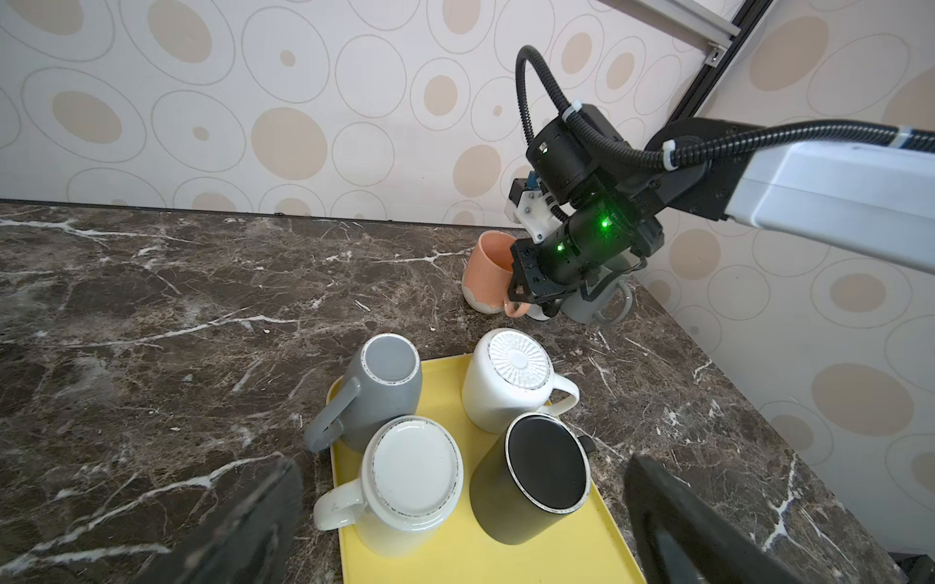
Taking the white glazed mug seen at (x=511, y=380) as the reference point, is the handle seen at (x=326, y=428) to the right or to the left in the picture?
left

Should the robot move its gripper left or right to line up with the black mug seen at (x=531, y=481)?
right

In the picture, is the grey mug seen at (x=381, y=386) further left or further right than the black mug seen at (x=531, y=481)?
left

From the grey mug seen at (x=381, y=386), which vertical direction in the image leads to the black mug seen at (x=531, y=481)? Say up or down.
down

